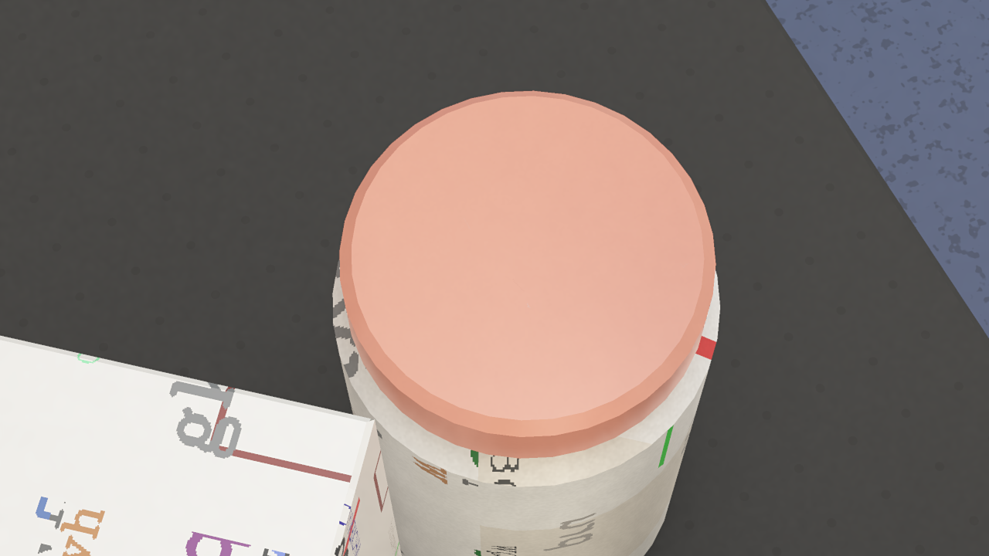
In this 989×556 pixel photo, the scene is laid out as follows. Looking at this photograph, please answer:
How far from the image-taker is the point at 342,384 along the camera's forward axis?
16.41 inches

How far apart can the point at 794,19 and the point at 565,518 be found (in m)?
0.96

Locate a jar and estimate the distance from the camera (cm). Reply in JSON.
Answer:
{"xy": [527, 326], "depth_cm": 29.4}

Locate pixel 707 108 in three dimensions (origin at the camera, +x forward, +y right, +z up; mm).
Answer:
(442, 49, 39)

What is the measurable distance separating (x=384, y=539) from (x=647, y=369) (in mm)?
49

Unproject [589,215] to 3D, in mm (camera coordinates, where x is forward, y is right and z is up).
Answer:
(301, 15, 10)

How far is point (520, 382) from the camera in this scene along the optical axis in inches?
11.42

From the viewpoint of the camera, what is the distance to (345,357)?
312 millimetres

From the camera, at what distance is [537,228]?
300 millimetres

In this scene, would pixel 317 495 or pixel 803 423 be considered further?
pixel 803 423

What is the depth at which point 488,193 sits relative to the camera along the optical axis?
0.30 meters

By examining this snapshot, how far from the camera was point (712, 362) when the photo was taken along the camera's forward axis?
0.42m

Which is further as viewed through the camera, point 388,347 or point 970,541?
point 970,541

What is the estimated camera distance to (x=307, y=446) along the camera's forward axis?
236 millimetres

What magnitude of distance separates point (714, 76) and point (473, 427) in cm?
17.9

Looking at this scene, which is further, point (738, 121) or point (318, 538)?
point (738, 121)

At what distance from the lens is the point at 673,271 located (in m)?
0.30

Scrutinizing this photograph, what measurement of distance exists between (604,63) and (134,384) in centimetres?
22.8
